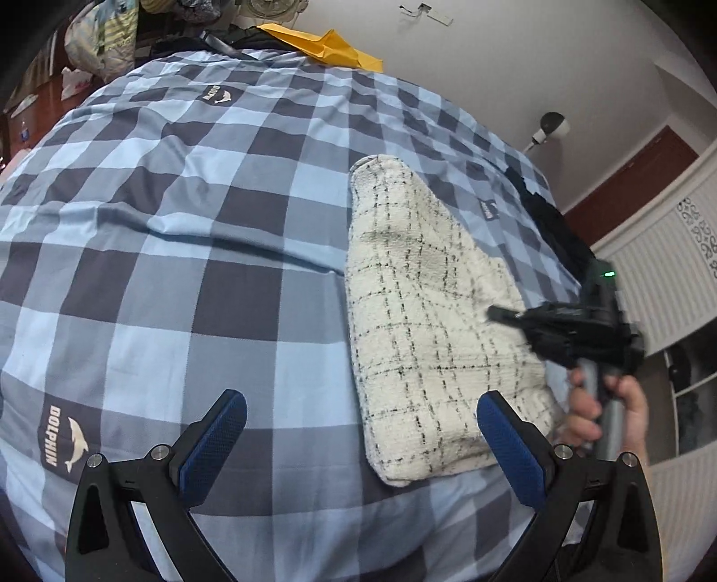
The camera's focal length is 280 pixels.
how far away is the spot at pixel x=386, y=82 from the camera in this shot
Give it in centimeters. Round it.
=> 58 cm
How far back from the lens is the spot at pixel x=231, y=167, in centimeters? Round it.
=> 28 cm
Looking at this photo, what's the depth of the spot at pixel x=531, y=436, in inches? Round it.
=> 3 in
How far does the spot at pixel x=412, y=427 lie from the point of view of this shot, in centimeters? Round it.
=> 18 cm
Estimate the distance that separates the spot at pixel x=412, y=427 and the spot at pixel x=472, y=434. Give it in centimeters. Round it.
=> 5 cm
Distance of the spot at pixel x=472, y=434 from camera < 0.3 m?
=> Yes
